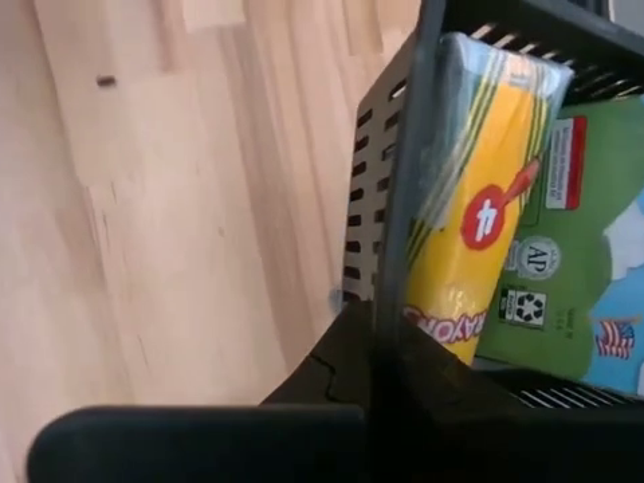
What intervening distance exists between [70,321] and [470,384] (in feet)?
1.043

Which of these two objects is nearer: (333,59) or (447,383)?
(447,383)

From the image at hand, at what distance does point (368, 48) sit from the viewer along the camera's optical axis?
1.054 ft

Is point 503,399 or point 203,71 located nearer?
point 503,399

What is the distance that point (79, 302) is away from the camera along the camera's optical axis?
0.310 m

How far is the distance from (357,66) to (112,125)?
0.587 ft

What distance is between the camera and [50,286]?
306mm

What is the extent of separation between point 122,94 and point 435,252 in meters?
0.273

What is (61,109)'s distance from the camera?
299 millimetres

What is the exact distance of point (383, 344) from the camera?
0.084m

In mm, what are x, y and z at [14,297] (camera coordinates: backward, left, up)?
(-304, 213, -39)

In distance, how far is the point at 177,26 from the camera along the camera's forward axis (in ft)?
0.997

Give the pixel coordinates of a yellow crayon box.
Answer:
(478,201)

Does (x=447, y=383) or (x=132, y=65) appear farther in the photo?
(x=132, y=65)

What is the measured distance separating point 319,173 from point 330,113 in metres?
0.045

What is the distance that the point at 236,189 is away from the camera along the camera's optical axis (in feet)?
1.041

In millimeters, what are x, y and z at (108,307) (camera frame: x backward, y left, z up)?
(-312, 152, -47)

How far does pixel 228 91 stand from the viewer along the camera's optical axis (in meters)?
0.311
